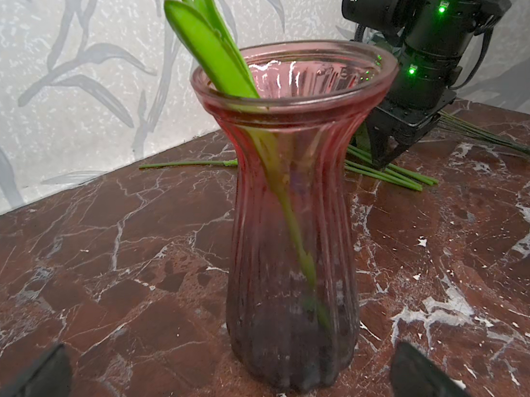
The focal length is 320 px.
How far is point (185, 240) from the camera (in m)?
0.39
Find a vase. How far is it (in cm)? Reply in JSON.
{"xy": [320, 81], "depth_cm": 19.7}
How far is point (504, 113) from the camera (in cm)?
57.2
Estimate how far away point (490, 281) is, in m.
0.30
